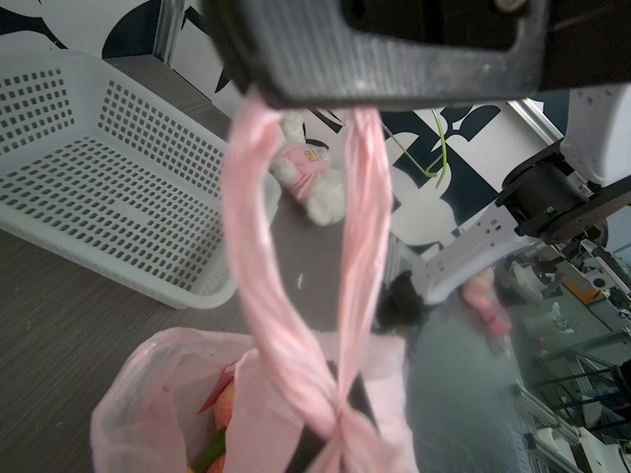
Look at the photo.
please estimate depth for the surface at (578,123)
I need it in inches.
8.9in
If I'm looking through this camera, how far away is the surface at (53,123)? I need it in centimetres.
40.4cm
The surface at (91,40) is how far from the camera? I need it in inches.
21.8in
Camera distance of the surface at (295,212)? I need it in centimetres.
62.6cm
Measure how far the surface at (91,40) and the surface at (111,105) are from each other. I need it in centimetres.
24.5cm
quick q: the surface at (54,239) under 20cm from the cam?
nope
